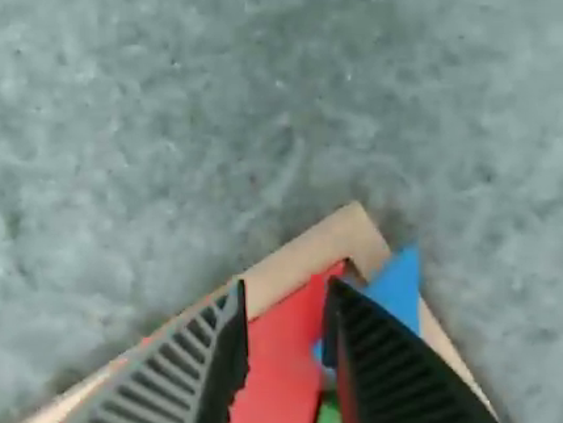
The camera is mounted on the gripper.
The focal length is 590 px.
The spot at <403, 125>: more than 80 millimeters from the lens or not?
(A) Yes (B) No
(A)
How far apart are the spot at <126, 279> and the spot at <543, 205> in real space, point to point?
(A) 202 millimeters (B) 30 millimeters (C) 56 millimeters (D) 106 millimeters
(D)
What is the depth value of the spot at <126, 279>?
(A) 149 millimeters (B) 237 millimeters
(A)
